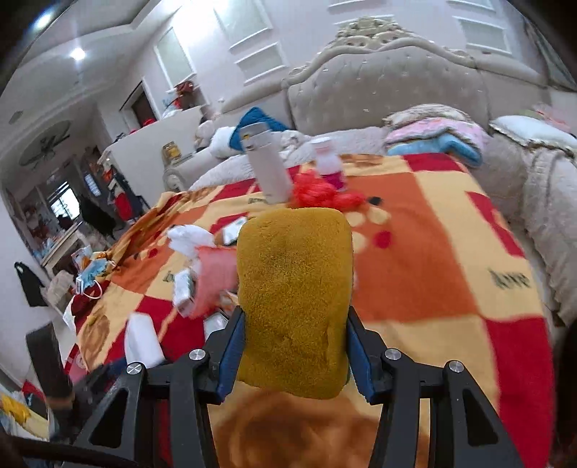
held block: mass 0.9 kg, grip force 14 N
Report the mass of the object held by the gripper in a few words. It is 0.9 kg.
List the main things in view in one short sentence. A gripper holds a rounded block above a patterned bedspread with bottles, crumpled wrappers, folded blankets and a tufted headboard behind.
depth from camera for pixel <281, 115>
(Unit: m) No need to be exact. 1.56 metres
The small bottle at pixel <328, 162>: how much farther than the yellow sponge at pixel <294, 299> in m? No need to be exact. 0.27 metres
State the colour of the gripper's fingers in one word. Black
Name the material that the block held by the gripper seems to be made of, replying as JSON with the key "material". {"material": "foam"}
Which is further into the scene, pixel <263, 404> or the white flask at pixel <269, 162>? the white flask at pixel <269, 162>
